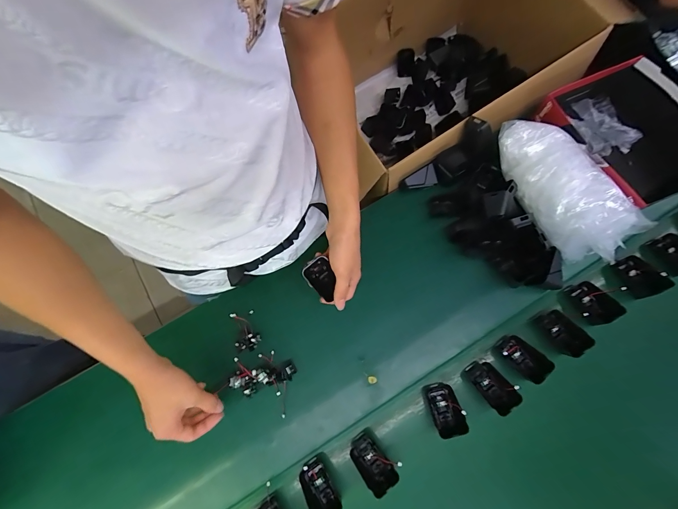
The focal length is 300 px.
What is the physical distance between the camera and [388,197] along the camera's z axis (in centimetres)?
57.7

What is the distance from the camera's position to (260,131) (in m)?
0.28

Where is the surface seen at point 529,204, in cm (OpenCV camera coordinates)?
(31.5, -8.2, 49.9)

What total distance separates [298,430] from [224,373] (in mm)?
154

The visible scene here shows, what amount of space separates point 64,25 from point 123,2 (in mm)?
32

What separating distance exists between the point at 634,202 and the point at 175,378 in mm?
703

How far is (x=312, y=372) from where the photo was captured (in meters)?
0.49

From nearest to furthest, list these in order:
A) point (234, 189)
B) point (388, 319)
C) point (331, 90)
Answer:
point (234, 189)
point (331, 90)
point (388, 319)

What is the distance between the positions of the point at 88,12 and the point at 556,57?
0.79 metres

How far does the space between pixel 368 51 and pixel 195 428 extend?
2.858 ft

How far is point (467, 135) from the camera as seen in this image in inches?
20.72

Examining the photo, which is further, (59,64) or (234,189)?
(234,189)

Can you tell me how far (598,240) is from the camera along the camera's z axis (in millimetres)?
438

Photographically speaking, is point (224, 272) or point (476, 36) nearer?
point (224, 272)

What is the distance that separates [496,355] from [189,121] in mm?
526

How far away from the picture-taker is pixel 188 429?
407 millimetres

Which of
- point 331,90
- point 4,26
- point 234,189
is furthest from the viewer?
point 331,90

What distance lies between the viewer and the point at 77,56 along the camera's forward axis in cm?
16.9

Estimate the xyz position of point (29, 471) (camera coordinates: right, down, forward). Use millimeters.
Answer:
(-482, 337, 475)

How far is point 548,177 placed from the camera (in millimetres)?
470

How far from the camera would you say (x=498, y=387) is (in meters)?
0.46

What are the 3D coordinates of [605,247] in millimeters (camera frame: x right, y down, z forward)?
(385, -9, 435)

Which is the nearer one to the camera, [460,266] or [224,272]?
[224,272]
